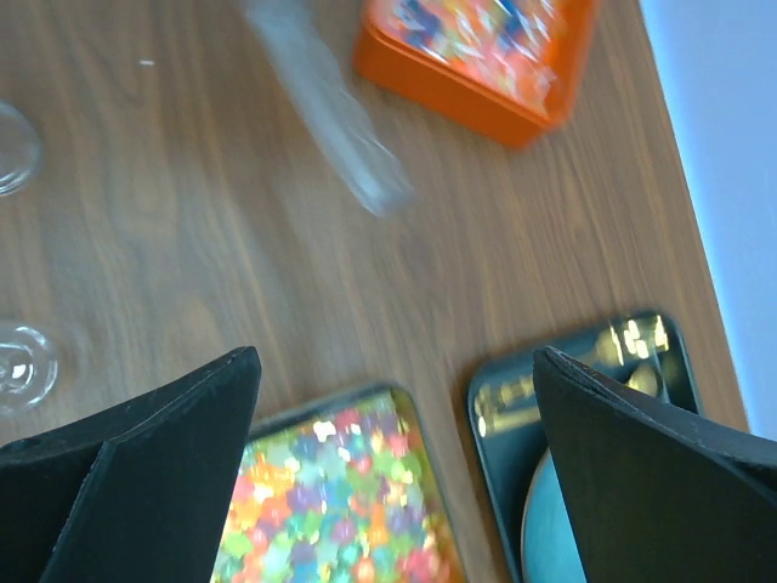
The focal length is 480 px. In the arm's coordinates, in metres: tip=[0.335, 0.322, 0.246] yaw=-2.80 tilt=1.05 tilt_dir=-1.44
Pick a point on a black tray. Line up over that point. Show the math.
Black tray: at (613, 346)
Going straight down, the gripper lands at: (293, 362)
Offset right in the picture ≈ 0.296 m
Offset up in the picture ≈ 0.014 m
Picture right, in the arm's axes = (cos(yaw), sin(yaw)) = (cos(-2.80), sin(-2.80)) = (-0.942, -0.335)
Picture up, in the arm's axes = (-sin(yaw), cos(yaw)) = (0.335, -0.942)
Move = offset right × picture right + offset up × picture up = 0.296 × (-0.942, -0.335) + 0.014 × (0.335, -0.942) = (-0.274, -0.112) m
Target = tip + move = (0.335, 0.322) + (-0.274, -0.112) = (0.061, 0.210) m
Length of the move = √((-0.274)² + (-0.112)²) = 0.296 m
Lined up to begin with (within 0.02 m)? 0.296 ≥ 0.02, so no
